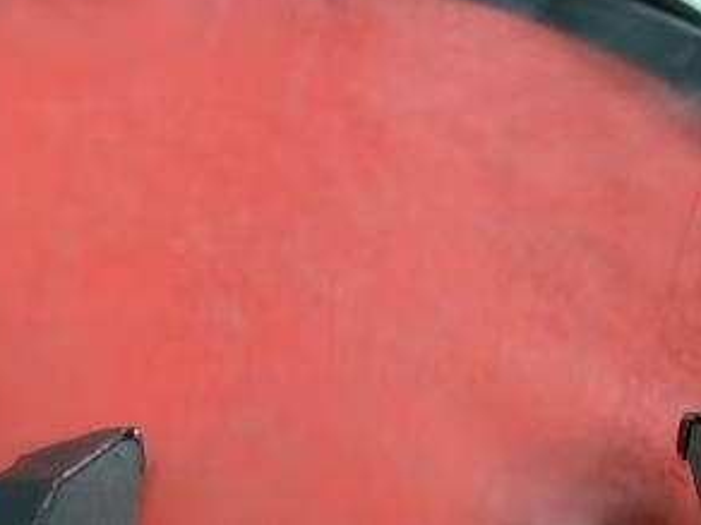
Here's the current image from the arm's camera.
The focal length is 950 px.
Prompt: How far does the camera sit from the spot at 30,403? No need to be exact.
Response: around 0.11 m

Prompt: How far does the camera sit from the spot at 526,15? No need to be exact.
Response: around 0.17 m

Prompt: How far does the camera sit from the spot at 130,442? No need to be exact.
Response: around 0.10 m

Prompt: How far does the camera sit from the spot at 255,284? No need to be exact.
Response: around 0.13 m

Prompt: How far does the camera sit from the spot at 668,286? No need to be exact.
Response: around 0.13 m

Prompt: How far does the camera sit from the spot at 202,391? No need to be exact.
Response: around 0.12 m

